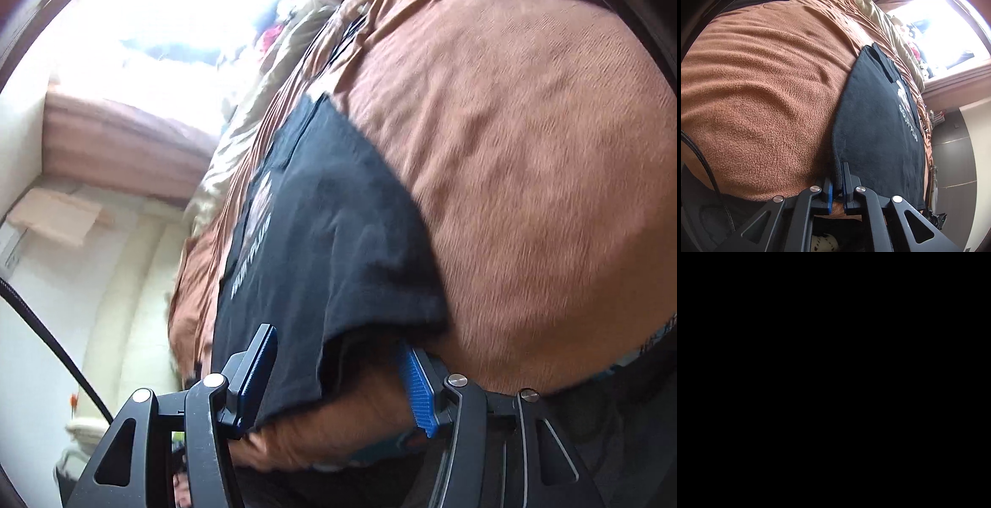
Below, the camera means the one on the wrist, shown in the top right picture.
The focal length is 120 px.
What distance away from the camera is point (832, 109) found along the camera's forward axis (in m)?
0.143

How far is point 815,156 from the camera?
4.36 inches

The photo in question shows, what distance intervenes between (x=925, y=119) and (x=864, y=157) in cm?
93.0

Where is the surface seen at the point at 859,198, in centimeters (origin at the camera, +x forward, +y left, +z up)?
(7.0, -1.5, -4.2)

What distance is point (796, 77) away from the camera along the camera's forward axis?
0.385ft

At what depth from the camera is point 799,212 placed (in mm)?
52

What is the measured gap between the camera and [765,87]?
8.6 centimetres

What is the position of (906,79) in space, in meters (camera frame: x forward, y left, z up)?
(0.635, -0.457, 0.365)

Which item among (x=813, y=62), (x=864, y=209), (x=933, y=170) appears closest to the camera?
(x=864, y=209)

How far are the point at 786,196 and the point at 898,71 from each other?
2.416ft

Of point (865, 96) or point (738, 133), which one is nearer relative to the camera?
point (738, 133)

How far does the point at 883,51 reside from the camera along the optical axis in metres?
0.521

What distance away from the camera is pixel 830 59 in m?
0.168

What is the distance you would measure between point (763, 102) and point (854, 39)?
1.171 ft

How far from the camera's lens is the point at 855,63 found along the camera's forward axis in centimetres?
21.6

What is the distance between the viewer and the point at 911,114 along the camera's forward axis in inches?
19.08

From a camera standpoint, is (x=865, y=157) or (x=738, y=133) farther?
(x=865, y=157)

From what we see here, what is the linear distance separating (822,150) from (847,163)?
0.088 ft

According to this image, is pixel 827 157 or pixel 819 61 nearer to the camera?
pixel 827 157

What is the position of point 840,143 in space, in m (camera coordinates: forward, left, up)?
(0.129, -0.004, -0.010)

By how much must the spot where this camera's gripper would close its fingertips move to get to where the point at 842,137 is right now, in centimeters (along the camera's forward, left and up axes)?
(0.2, -0.6, 3.1)

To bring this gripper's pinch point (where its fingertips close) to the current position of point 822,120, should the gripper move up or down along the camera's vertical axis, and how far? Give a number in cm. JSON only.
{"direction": "up", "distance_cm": 5.0}

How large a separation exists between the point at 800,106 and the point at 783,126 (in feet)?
0.094

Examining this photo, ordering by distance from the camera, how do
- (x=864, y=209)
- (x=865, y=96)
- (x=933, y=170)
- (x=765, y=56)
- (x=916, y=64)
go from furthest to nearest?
1. (x=916, y=64)
2. (x=933, y=170)
3. (x=865, y=96)
4. (x=765, y=56)
5. (x=864, y=209)

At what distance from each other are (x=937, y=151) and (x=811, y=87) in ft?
6.652

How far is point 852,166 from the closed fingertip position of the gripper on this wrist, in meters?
0.018

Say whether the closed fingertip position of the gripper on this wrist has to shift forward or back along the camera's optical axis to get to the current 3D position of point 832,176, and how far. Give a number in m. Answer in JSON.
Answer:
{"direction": "back", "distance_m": 0.032}
